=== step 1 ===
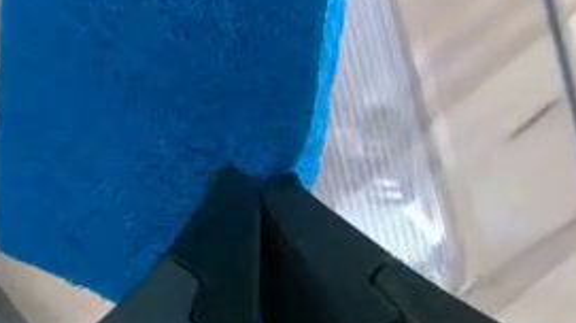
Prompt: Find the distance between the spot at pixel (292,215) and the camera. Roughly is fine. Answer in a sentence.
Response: Seen from the camera, the spot at pixel (292,215) lies at a depth of 0.09 m.

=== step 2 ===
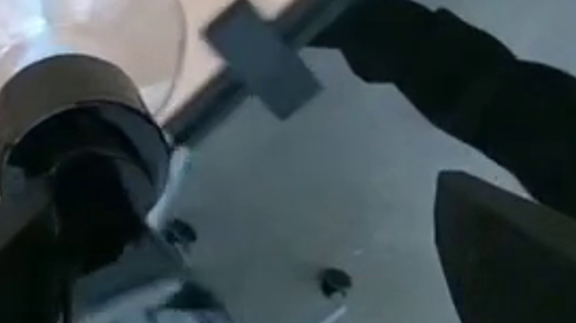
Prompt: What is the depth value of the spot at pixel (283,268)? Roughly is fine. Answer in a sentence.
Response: The spot at pixel (283,268) appears at a camera distance of 1.49 m.

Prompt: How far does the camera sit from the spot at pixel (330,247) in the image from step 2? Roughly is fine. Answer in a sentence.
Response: From the look of it, the spot at pixel (330,247) in the image from step 2 is 1.50 m from the camera.

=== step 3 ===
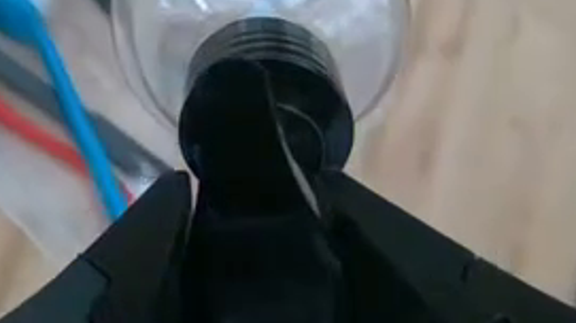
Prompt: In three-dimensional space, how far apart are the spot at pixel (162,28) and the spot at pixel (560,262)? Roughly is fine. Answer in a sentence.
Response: A string stretched from the spot at pixel (162,28) to the spot at pixel (560,262) would measure 0.50 m.

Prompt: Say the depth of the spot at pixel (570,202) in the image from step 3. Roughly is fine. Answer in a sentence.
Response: The camera is separated from the spot at pixel (570,202) in the image from step 3 by 0.59 m.

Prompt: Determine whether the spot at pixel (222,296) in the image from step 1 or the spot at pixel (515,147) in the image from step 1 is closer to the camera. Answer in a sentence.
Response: The spot at pixel (222,296) in the image from step 1 and the spot at pixel (515,147) in the image from step 1 differ in depth, and the closer of them is the spot at pixel (222,296) in the image from step 1.

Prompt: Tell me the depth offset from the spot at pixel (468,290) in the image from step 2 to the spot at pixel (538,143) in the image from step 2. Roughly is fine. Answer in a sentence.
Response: The distance from the camera to the spot at pixel (538,143) in the image from step 2 minus the distance to the spot at pixel (468,290) in the image from step 2 comes out to 0.74 m.

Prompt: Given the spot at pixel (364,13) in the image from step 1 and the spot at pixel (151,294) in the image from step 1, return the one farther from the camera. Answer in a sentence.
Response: Between the spot at pixel (364,13) in the image from step 1 and the spot at pixel (151,294) in the image from step 1, the greater distance from the camera belongs to the spot at pixel (364,13) in the image from step 1.

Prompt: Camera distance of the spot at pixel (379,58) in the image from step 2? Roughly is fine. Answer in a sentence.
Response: Looking through the camera, the spot at pixel (379,58) in the image from step 2 is about 1.16 m away.

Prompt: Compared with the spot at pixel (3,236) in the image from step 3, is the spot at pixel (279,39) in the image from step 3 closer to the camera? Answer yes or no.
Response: Yes

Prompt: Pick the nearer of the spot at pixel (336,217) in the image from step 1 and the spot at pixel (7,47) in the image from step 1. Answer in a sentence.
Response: Comparing how far the spot at pixel (336,217) in the image from step 1 and the spot at pixel (7,47) in the image from step 1 are from the camera, the nearer is the spot at pixel (336,217) in the image from step 1.

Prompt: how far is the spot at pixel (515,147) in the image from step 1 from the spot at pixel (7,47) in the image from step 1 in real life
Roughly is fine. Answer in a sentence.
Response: The spot at pixel (515,147) in the image from step 1 lies at a distance from the spot at pixel (7,47) in the image from step 1 of about 0.20 m.

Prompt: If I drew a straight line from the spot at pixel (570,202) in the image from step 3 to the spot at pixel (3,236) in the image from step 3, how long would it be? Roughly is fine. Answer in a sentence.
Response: The 3D distance between the spot at pixel (570,202) in the image from step 3 and the spot at pixel (3,236) in the image from step 3 comes to 0.44 m.

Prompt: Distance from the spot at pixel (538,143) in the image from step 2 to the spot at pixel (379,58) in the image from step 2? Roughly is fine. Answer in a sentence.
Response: The spot at pixel (379,58) in the image from step 2 and the spot at pixel (538,143) in the image from step 2 sit about 0.38 m from each other.

